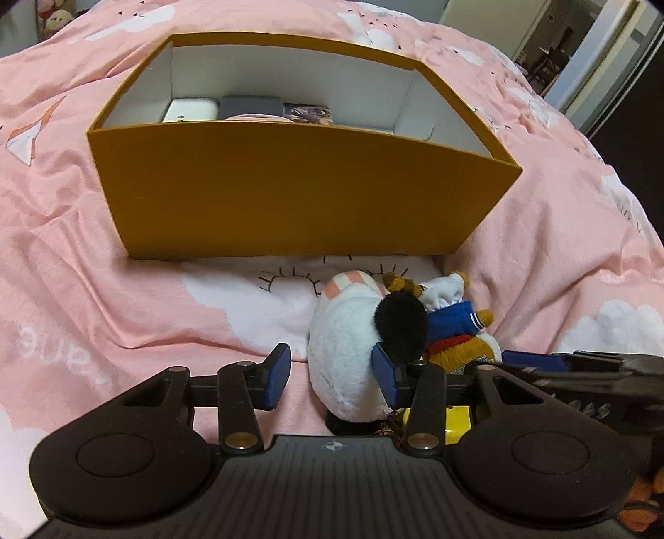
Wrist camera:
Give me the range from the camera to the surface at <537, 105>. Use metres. 0.63 m
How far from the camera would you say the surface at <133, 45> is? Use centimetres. 30 cm
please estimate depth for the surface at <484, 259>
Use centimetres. 27 cm
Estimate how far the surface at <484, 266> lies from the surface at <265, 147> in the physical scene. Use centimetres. 22 cm
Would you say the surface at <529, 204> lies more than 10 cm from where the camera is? Yes
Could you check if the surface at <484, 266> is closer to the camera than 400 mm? Yes
